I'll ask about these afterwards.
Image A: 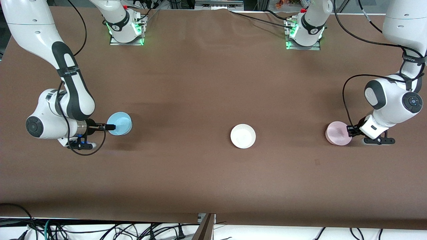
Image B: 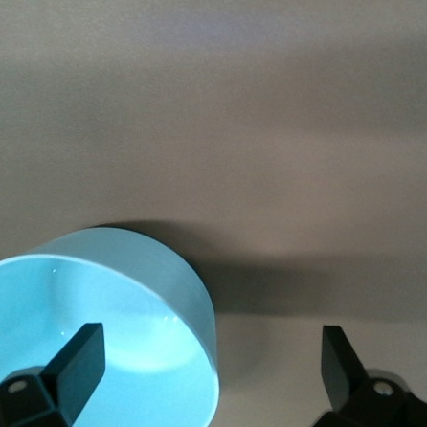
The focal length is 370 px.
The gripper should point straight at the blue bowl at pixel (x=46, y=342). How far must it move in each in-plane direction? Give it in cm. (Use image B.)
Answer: left 9.6 cm and down 2.4 cm
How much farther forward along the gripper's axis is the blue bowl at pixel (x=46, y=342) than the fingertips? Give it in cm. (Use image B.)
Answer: 3.7 cm
